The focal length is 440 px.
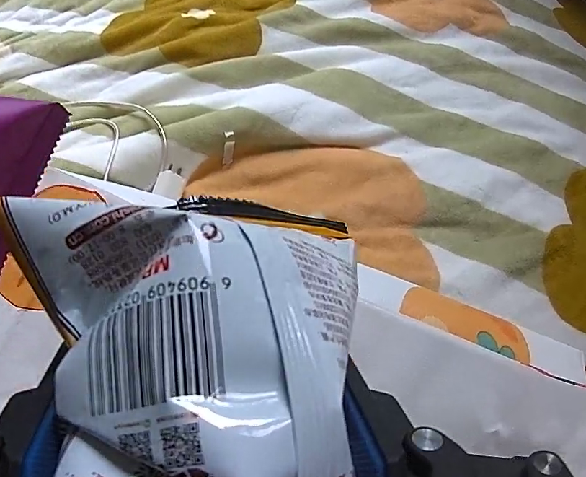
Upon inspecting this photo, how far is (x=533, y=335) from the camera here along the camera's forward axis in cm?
24.6

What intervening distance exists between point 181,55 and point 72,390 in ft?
1.872

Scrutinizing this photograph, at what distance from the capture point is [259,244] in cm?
9.9

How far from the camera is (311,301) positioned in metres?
0.097

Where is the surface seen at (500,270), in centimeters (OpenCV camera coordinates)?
(23.2, 3.4, 45.2)

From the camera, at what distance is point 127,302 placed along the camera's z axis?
3.42 inches

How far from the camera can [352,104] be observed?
53.5 cm

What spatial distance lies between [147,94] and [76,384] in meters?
0.514

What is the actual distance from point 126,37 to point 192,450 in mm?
653

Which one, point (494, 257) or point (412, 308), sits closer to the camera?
point (412, 308)

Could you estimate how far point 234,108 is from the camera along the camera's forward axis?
500 mm

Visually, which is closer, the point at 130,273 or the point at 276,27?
the point at 130,273

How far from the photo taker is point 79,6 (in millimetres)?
634

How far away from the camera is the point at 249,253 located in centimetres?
9.6

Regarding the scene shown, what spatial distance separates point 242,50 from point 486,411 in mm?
532

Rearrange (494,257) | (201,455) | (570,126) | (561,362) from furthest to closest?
(570,126), (494,257), (561,362), (201,455)

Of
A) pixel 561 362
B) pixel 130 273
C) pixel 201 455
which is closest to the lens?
pixel 201 455

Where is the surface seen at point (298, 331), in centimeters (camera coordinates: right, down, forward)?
(0.1, 1.9, 9.0)

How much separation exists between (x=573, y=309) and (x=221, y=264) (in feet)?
1.586

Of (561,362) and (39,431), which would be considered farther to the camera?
(561,362)

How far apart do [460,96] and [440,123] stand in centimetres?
6.8

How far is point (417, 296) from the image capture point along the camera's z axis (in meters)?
0.248

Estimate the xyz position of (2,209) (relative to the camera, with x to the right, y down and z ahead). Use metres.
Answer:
(-0.069, -0.007, 0.089)
